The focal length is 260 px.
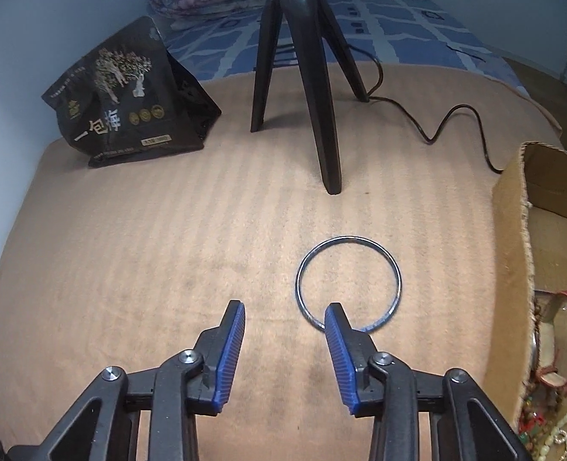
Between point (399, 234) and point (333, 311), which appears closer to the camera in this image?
point (333, 311)

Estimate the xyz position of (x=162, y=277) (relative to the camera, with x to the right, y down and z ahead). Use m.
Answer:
(-0.102, 0.039, 0.203)

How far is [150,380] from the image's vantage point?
0.224ft

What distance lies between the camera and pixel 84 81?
215 millimetres

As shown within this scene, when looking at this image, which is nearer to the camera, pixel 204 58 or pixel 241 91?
pixel 241 91

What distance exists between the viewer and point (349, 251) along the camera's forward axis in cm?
18.1

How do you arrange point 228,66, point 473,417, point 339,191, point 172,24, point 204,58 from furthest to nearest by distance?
point 172,24 > point 204,58 > point 228,66 > point 339,191 > point 473,417

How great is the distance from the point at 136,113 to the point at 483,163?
0.365 metres

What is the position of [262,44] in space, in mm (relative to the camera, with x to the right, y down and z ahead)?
(-17, -154, 177)

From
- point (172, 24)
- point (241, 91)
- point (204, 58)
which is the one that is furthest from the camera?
point (172, 24)

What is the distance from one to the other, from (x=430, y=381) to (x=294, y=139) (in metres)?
0.232

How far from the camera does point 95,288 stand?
0.702 feet

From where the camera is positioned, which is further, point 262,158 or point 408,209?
point 262,158

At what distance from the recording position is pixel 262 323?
168 mm

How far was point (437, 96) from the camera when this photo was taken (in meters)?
0.242

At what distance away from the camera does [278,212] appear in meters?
0.210

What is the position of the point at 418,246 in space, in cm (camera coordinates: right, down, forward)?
(9.6, 1.1, 17.0)

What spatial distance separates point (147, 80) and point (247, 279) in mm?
224

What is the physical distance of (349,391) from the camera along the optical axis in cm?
7.0

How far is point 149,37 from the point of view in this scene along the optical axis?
0.568 feet

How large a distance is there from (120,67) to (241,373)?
309 millimetres

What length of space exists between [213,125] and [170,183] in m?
0.092

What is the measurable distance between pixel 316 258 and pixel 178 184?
0.163 metres
